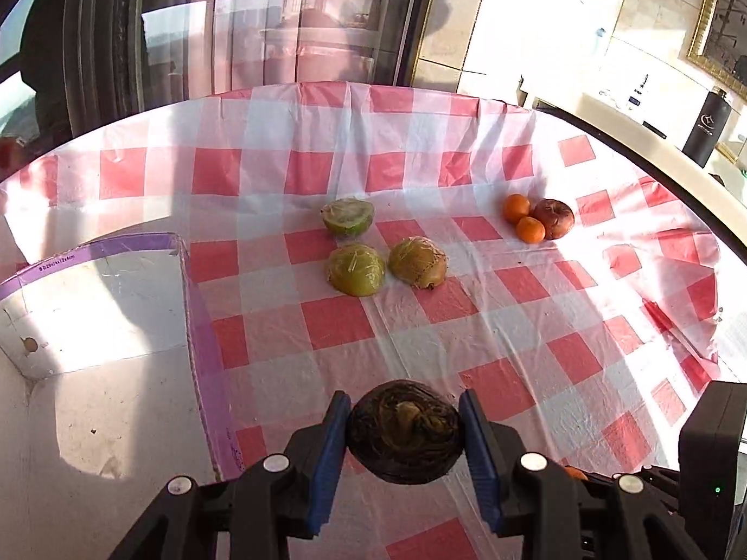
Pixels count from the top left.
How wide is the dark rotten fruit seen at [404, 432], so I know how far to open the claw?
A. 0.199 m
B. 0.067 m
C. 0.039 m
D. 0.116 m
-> C. 0.039 m
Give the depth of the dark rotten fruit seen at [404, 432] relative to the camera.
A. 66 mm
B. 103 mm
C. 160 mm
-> B. 103 mm
